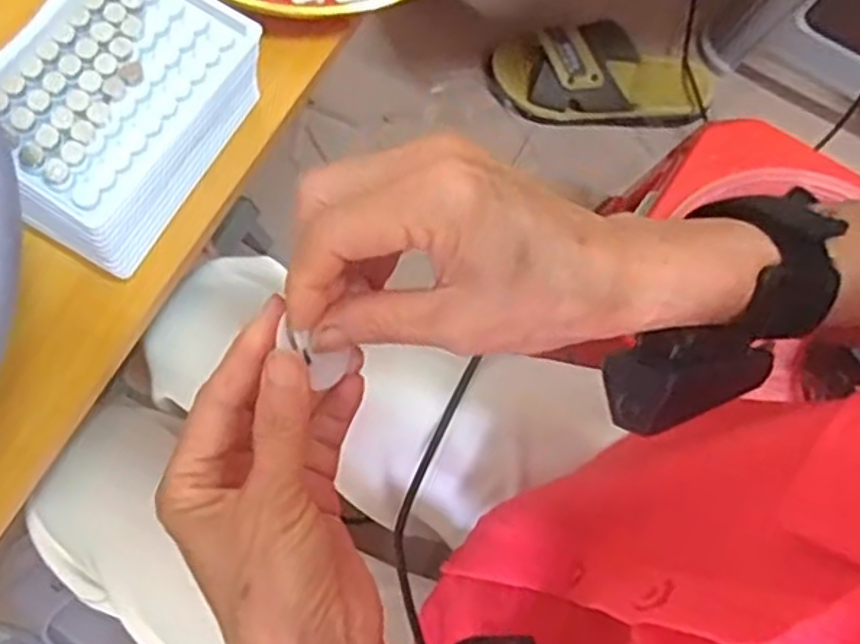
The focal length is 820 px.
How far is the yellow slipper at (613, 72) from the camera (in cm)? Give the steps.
Edge pixels: (485, 70), (715, 75)
Actual size across the line of sight ≈ 28.1 cm
Size in the image = sqrt((715 - 485)^2 + (75 - 70)^2) = 230 px
Depth = focal length * actual size / size in the image = 820 * 28.1 / 230 = 100.2 cm
